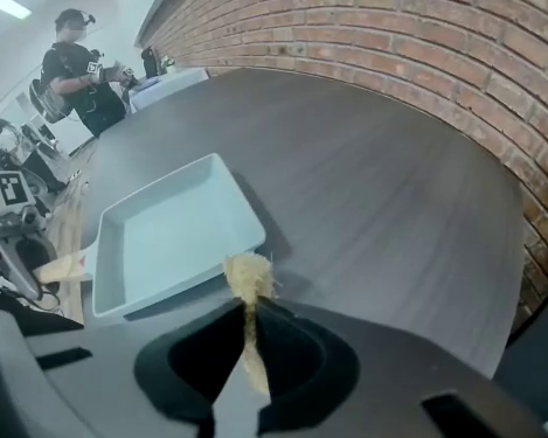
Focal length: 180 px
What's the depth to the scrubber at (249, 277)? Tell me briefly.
Roughly 11.1 centimeters from the viewpoint.

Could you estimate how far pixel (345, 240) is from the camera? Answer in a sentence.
Its depth is about 18.8 centimeters.

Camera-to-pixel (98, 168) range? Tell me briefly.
Looks like 32.8 centimeters.

